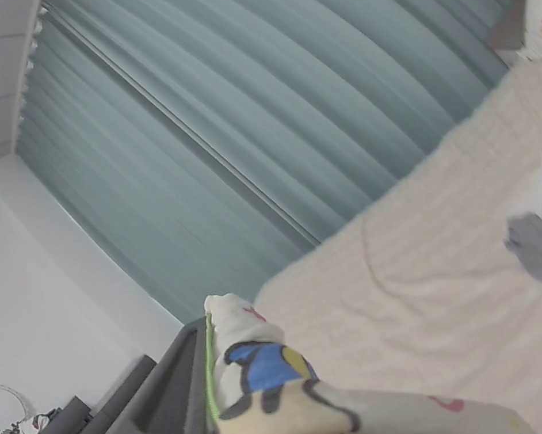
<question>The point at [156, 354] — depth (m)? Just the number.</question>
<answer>2.4</answer>
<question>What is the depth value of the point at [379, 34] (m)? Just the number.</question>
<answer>1.1</answer>
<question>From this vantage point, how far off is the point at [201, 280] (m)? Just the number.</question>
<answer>2.3</answer>
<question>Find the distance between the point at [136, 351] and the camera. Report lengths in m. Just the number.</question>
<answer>2.4</answer>
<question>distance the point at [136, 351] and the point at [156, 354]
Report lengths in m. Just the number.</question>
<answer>0.2</answer>
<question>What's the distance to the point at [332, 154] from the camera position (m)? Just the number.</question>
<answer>1.5</answer>
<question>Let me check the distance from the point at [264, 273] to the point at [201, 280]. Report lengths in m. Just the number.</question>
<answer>0.6</answer>
